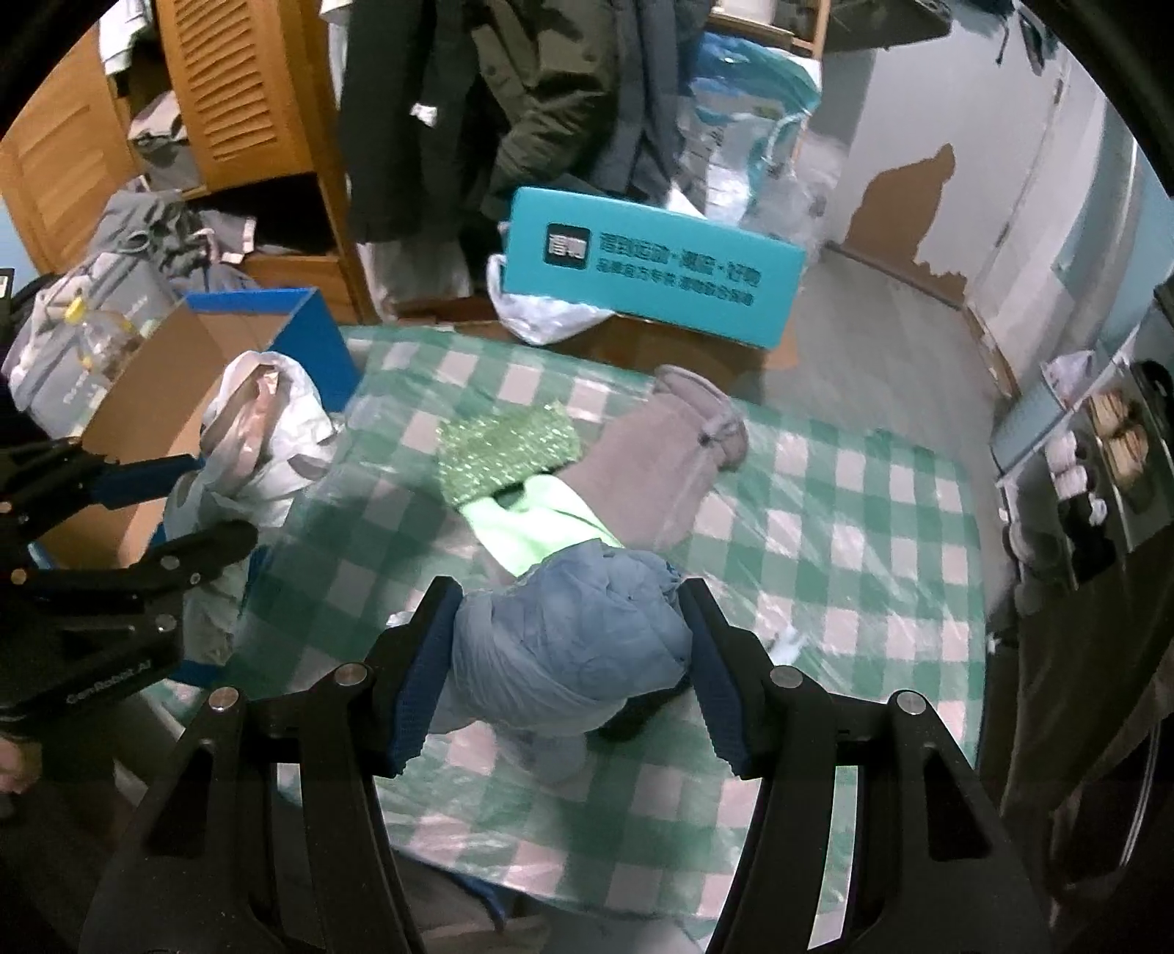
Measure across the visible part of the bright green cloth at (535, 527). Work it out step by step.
Physical span ≈ 7.5 cm
Edges: (485, 549), (588, 506)
Apparent span = √((588 − 485)² + (549 − 506)²) = 112 px
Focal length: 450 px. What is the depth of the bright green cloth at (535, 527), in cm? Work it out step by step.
Depth = focal length × physical span / apparent span = 450 × 7.5 / 112 = 30.1 cm
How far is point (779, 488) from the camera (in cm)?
34.1
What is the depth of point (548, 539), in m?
0.277
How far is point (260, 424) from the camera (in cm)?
13.4
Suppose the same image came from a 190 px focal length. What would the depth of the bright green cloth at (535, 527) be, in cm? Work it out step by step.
Depth = focal length × physical span / apparent span = 190 × 7.5 / 112 = 12.7 cm
